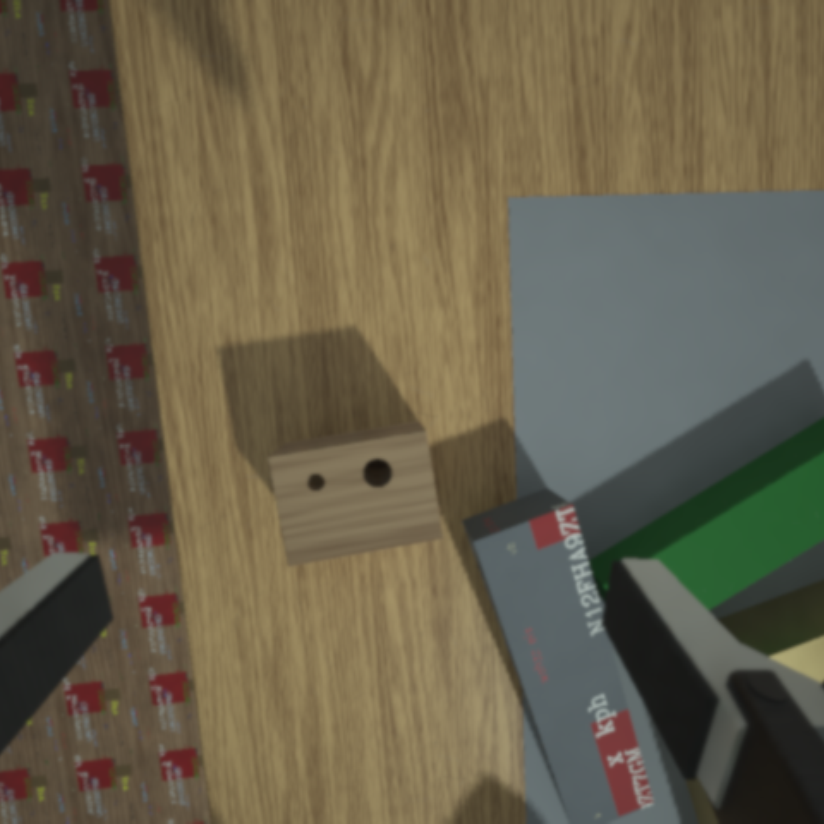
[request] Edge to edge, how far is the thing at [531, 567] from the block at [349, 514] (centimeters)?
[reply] 1.6
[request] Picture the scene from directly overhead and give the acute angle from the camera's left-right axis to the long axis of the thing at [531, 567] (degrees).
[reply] 70
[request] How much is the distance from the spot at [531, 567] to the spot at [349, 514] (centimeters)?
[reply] 9.2
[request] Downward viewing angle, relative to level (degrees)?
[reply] 84
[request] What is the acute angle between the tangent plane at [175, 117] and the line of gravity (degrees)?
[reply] 90
